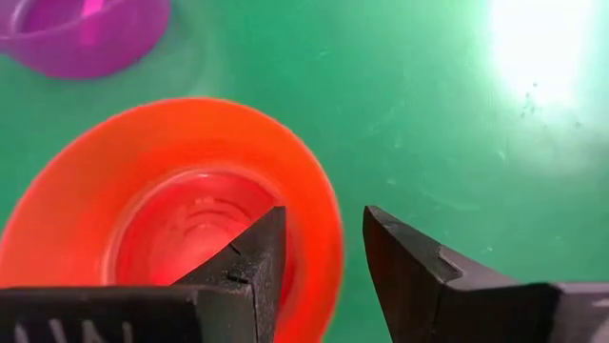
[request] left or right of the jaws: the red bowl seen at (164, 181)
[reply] left
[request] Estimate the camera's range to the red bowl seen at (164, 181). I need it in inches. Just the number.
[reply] 5.9
